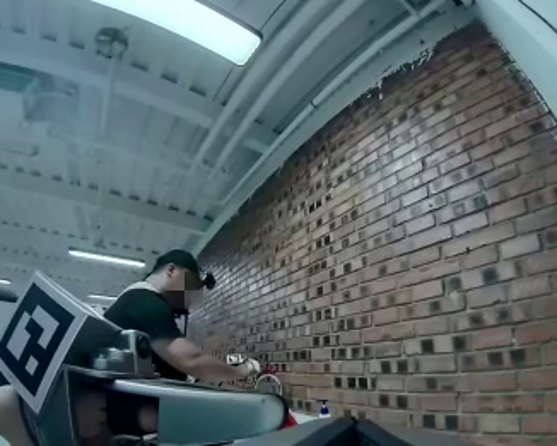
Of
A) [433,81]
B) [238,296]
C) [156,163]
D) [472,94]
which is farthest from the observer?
[156,163]

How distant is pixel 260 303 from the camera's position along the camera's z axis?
1.64 m

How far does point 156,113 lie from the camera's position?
2.18 meters

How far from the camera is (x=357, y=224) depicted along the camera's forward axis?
1.08 meters

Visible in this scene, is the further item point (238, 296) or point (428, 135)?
point (238, 296)

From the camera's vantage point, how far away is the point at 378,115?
47.50 inches

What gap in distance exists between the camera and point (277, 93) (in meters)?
1.99

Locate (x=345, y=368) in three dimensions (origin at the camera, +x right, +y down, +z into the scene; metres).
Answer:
(0.240, 0.561, 0.875)

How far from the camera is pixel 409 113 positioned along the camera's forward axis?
40.70 inches

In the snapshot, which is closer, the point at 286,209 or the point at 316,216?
the point at 316,216

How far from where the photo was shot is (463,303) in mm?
577

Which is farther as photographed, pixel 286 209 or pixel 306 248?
pixel 286 209

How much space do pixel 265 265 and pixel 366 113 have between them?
107.7cm

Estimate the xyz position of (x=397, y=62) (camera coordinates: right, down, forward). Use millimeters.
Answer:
(549, -881, 1231)

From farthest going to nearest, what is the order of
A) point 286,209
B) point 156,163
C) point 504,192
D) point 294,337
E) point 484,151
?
point 156,163
point 286,209
point 294,337
point 484,151
point 504,192

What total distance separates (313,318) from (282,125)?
5.433ft

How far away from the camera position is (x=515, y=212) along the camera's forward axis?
53.5 cm

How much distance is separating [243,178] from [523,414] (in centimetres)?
218.4

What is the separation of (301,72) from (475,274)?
177.0cm

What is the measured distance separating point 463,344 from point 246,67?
6.656 feet

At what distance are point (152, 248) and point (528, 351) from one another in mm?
4834

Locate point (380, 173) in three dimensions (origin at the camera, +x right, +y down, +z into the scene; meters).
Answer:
(0.415, -0.226, 1.061)

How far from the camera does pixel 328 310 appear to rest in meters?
1.07
